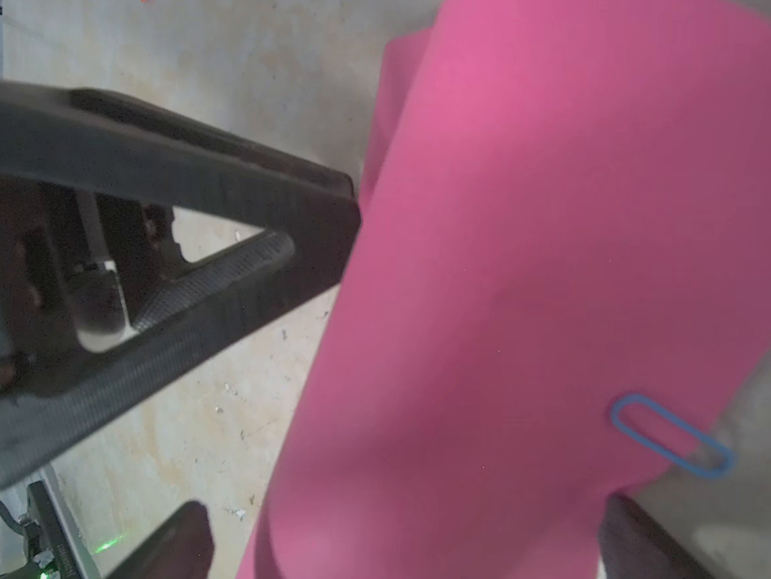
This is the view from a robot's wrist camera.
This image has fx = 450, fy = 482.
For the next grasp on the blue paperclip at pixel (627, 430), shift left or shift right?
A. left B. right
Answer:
B
